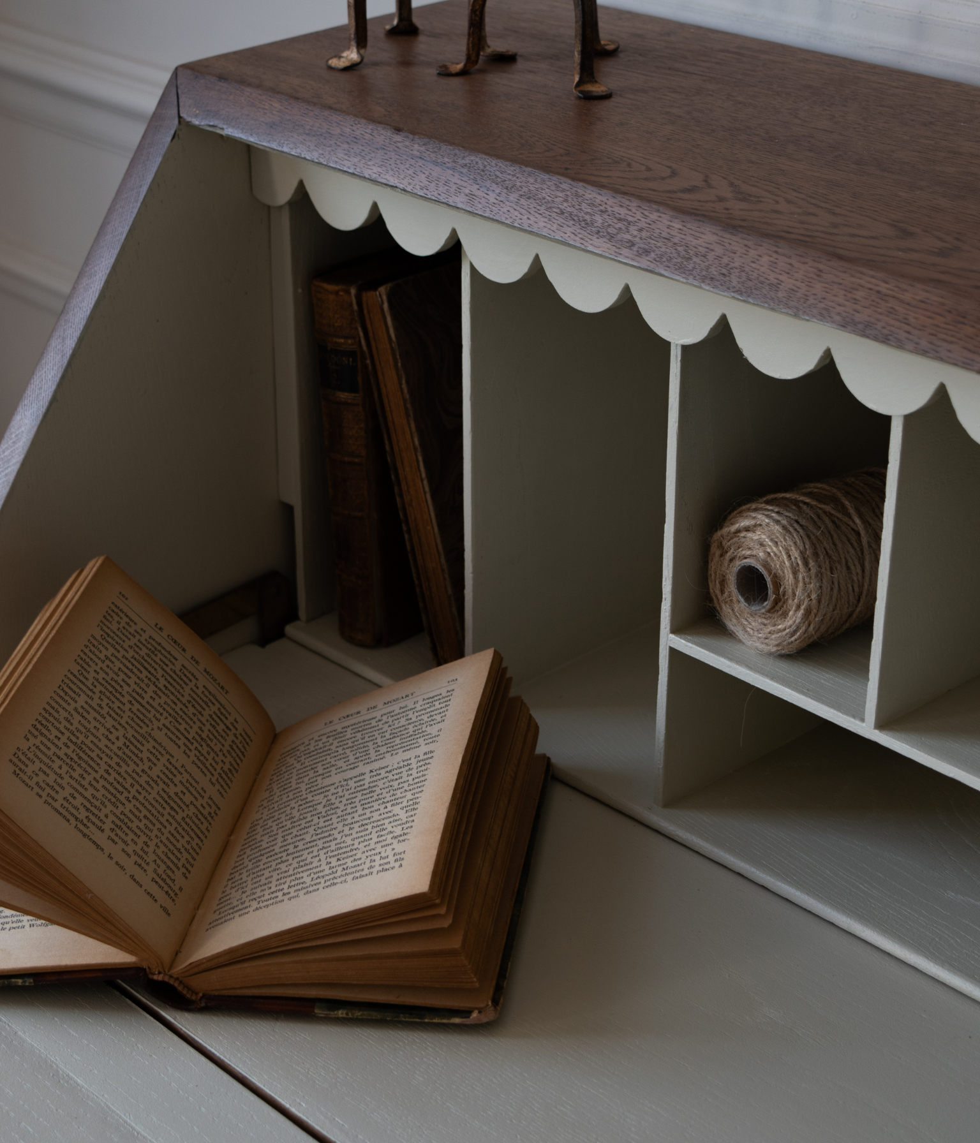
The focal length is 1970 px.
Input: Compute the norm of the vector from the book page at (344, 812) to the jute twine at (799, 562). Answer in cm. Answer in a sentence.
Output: They're about 20.3 cm apart.
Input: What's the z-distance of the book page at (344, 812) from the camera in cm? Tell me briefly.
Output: Somewhere near 77.4 cm.
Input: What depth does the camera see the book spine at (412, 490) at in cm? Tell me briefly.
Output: 91.6 cm, roughly.
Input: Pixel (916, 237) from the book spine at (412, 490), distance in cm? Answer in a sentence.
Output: I get 31.0 cm.
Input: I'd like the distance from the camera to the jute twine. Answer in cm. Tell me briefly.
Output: Estimated at 77.1 cm.
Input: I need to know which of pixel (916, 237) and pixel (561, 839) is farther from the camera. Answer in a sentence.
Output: Pixel (561, 839) lies farther out.
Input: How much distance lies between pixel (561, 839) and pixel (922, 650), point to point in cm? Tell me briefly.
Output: Best guess: 17.3 cm.
